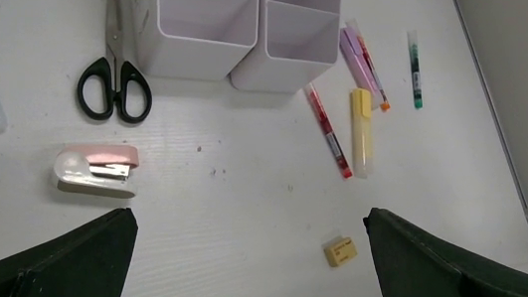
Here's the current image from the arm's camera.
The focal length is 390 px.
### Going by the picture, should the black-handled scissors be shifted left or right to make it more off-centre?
left

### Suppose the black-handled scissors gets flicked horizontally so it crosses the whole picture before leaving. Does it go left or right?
right

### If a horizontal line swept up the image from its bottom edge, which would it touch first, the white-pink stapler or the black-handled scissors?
the white-pink stapler

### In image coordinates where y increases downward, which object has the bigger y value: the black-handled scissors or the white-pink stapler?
the white-pink stapler

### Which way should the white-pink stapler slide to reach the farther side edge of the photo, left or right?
right

